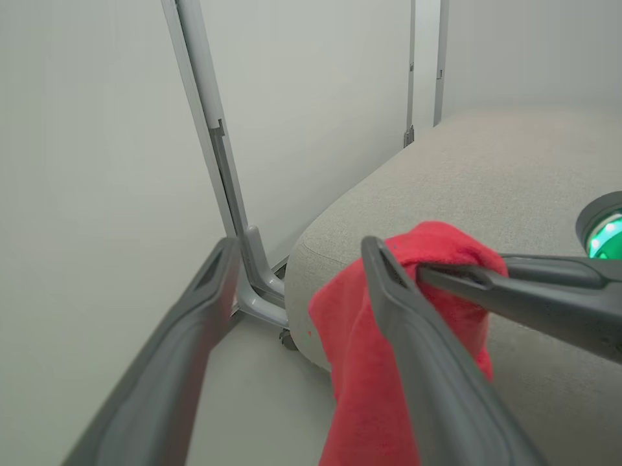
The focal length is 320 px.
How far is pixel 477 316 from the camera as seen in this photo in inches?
5.53

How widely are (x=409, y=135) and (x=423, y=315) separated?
5.166 ft

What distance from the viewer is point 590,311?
105mm

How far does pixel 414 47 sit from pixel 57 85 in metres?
1.366

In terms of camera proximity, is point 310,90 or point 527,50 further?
point 527,50

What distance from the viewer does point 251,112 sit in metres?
0.697

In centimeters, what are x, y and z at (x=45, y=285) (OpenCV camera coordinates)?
(-37.9, 7.6, 44.2)

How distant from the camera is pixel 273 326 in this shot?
81.8 centimetres

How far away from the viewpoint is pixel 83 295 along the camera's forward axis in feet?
1.603

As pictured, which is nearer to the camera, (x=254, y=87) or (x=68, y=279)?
(x=68, y=279)

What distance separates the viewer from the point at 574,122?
78.6 centimetres

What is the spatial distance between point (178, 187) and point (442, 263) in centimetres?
55.4

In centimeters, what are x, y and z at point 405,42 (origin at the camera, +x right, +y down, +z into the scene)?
(38.6, -77.8, 125.9)

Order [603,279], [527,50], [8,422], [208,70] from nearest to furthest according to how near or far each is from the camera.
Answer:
[603,279] → [8,422] → [208,70] → [527,50]

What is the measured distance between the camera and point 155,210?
556 mm

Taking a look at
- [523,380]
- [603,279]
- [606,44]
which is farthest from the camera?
[606,44]

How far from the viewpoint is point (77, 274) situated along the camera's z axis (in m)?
0.475

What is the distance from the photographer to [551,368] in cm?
31.0

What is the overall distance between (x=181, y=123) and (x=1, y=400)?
0.495 m

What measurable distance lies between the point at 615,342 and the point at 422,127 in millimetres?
1561

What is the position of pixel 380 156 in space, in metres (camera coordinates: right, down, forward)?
(0.286, -0.317, 1.312)

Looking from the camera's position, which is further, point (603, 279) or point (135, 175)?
point (135, 175)

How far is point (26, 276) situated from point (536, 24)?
1.517 meters
